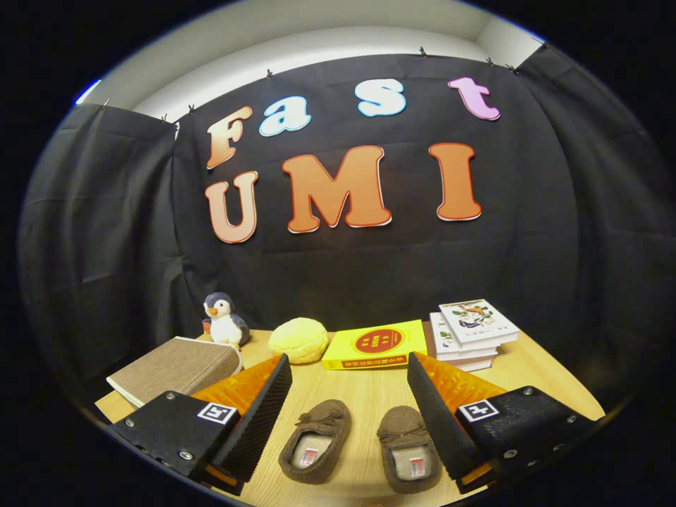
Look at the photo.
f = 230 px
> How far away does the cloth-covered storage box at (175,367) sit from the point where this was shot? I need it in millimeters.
The cloth-covered storage box at (175,367) sits about 300 millimetres away.
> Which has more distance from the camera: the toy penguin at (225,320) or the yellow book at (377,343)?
That's the toy penguin.
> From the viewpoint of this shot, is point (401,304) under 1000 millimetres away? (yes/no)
yes
